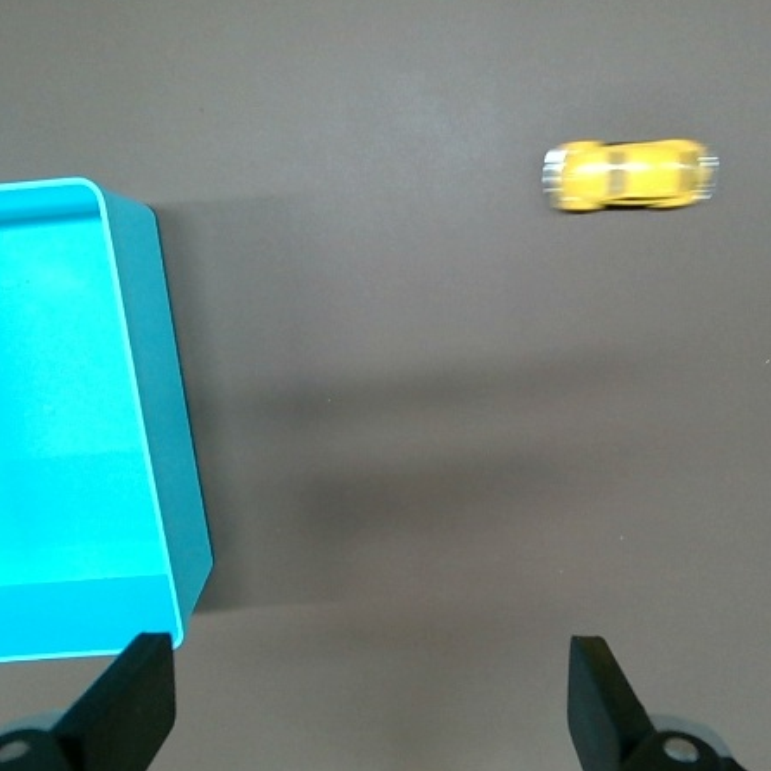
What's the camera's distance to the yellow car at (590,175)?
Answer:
19.2 in
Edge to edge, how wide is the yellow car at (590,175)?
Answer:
1.7 in
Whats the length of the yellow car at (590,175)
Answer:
5.0 in
